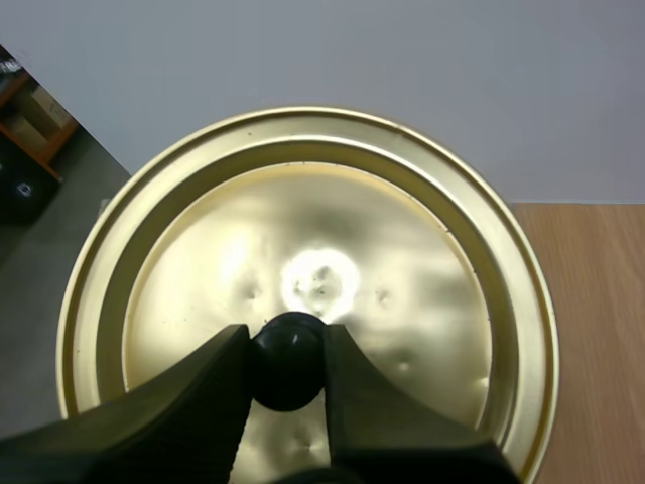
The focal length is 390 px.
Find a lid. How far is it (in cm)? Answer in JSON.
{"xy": [333, 214], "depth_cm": 16.4}
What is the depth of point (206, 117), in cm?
39.0
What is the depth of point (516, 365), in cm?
13.8
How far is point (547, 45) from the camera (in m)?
0.264
